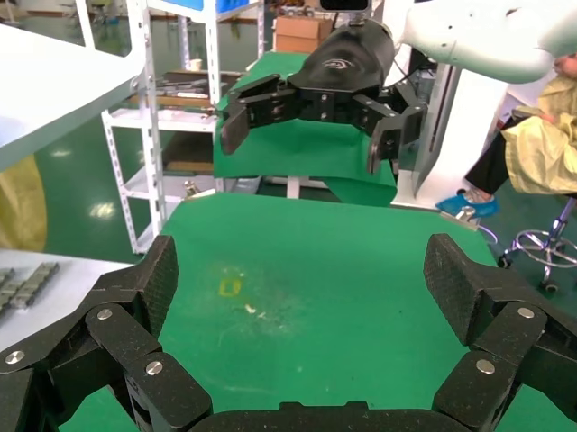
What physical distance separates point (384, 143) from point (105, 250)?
187.3 centimetres

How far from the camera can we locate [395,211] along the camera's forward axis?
82.6 centimetres

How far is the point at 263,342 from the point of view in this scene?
20.27 inches

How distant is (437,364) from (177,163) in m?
1.626

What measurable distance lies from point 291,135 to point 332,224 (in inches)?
20.75

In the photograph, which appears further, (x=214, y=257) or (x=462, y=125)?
(x=462, y=125)

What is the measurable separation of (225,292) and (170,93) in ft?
3.613

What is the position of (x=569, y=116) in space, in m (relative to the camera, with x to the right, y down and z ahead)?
(1.029, -0.366, 1.476)

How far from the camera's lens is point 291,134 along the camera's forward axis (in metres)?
1.216

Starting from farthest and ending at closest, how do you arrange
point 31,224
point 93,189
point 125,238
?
point 93,189 → point 125,238 → point 31,224

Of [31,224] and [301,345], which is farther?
[31,224]

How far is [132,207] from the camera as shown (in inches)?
83.77

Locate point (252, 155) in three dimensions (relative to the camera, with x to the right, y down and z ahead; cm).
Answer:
(-11.6, -19.6, 126.4)

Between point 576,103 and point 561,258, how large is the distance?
964 mm

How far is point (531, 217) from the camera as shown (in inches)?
95.39

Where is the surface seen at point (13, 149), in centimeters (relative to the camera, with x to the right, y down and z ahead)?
(-27.9, -6.7, 38.5)

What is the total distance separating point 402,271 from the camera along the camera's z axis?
0.664 meters

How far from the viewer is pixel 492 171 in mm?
1672

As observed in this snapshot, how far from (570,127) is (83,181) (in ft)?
8.118

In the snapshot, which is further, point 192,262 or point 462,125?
point 462,125

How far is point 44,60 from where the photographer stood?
1.695 feet

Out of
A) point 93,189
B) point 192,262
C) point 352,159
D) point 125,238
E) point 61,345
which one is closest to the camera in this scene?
point 61,345

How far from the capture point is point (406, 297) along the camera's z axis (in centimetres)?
61.1
